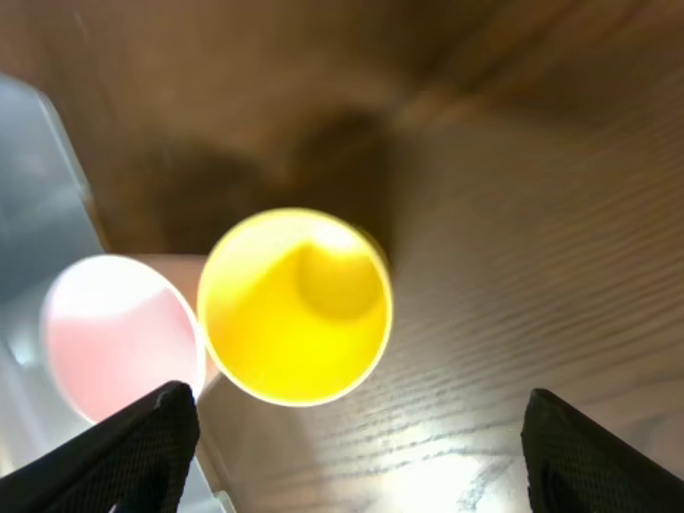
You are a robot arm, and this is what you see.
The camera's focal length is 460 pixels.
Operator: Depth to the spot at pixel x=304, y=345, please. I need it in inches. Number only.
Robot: 9.1
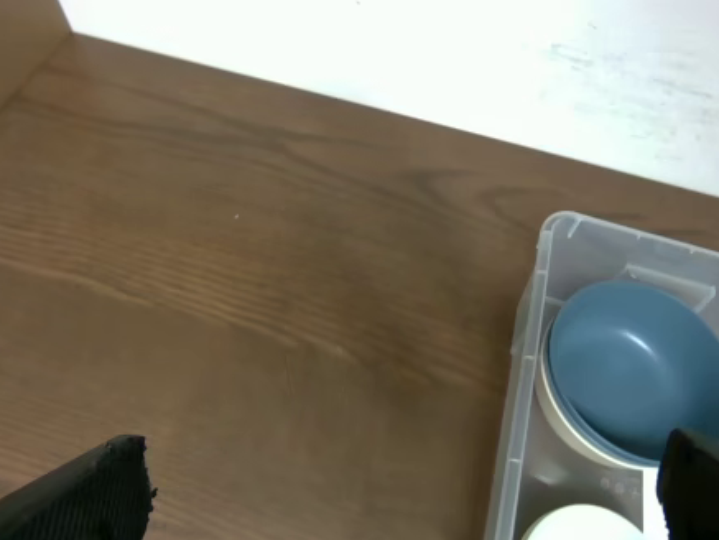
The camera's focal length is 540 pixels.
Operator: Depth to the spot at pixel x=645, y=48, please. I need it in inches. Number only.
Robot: 21.2
